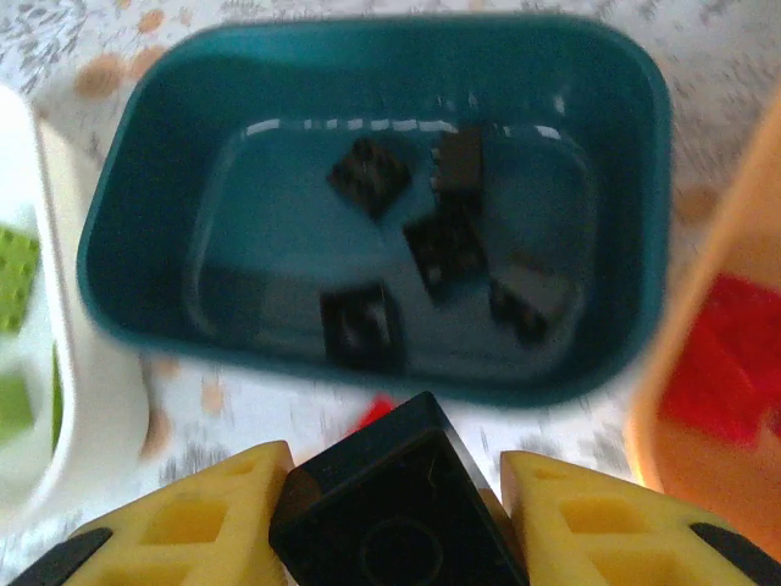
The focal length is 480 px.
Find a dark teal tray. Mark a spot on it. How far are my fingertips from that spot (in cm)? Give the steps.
Where the fingertips would meet: pixel (400, 474), depth ≈ 9.3 cm
Dark teal tray: pixel (217, 235), depth ≈ 27.6 cm
Ahead = object depth - fingertip depth = 27.6 - 9.3 = 18.3 cm
Right of the fingertips ≈ -10.3 cm
Down from the fingertips ≈ -6.9 cm
Total distance = sqrt(ahead^2 + right^2 + down^2) = sqrt(18.3^2 + (-10.3)^2 + (-6.9)^2) = 22.1 cm
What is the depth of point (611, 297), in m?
0.20
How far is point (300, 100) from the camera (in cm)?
26.5
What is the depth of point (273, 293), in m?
0.26
